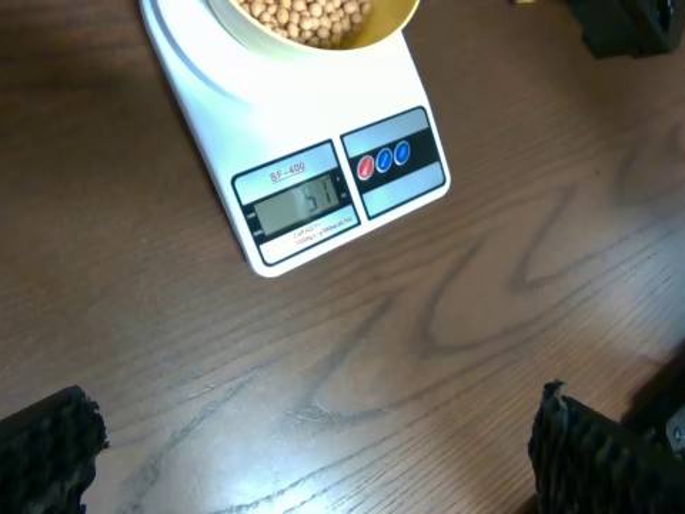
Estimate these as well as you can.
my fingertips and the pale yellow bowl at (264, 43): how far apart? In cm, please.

18.6

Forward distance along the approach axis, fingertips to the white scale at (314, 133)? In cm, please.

20.7

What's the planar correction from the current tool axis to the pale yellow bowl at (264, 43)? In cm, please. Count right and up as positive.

(-2.7, 6.7)

